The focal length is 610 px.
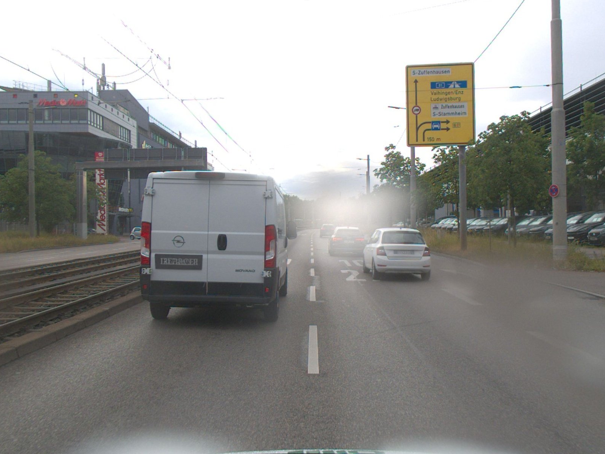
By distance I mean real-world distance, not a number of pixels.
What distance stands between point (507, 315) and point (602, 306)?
8.75ft

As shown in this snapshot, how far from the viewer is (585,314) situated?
10784mm

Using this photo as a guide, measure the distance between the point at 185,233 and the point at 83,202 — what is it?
2060 inches

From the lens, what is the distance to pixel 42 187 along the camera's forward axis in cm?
5245

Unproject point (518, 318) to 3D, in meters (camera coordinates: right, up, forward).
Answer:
(3.62, -1.46, 10.24)

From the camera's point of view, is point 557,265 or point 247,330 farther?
point 557,265

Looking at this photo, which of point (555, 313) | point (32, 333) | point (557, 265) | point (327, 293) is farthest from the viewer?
point (557, 265)

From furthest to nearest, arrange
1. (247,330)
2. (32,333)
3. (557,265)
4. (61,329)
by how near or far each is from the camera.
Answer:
(557,265)
(247,330)
(61,329)
(32,333)

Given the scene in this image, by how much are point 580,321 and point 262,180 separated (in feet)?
18.9

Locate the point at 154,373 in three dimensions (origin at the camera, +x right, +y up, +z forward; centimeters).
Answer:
(-148, -140, 613)

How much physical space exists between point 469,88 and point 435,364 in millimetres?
24675

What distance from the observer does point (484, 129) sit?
25.3 metres

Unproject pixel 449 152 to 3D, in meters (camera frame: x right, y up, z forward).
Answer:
(8.37, 4.06, 34.71)

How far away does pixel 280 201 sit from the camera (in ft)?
32.2

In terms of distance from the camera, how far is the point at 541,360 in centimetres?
707

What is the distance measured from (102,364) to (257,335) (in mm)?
2220

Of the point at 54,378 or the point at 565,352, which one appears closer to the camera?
the point at 54,378

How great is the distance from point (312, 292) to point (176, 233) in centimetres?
573

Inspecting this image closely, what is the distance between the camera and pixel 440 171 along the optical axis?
35079 millimetres

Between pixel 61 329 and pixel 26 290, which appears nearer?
pixel 61 329

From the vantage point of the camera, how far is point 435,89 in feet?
96.4

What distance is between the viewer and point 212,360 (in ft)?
22.2

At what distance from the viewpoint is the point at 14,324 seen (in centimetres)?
855
